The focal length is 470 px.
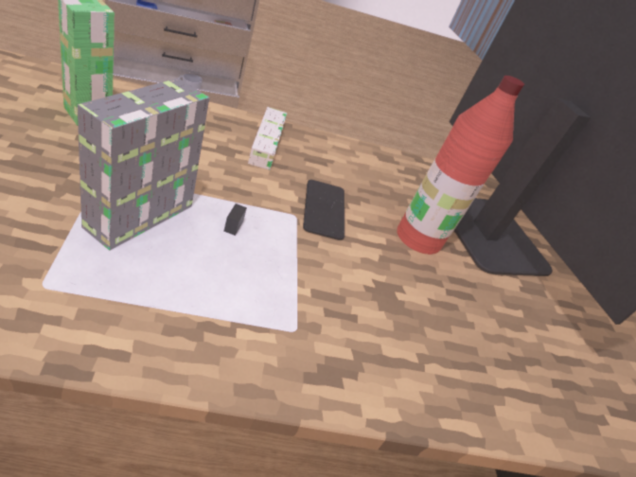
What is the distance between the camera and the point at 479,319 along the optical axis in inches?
30.65

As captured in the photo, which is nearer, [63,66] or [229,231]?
[229,231]

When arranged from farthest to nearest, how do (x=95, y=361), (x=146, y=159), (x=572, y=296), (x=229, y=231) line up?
(x=572, y=296) > (x=229, y=231) > (x=146, y=159) > (x=95, y=361)

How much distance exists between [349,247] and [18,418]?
94.1 cm

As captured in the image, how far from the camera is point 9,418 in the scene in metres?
1.099

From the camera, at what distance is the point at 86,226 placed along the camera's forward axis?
2.131 feet

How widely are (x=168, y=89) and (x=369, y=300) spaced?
16.56 inches

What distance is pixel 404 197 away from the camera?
3.234 feet

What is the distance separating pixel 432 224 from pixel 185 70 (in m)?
1.697

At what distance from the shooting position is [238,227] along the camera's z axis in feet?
2.461

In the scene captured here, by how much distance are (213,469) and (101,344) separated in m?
0.778

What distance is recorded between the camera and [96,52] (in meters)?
0.769

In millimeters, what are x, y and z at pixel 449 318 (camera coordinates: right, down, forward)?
(203, 125, 758)

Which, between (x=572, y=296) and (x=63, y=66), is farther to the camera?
(x=572, y=296)

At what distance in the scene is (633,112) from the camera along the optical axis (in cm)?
71.9

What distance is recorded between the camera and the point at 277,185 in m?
0.882

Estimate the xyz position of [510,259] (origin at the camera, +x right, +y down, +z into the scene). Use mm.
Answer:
(357, 40, 914)
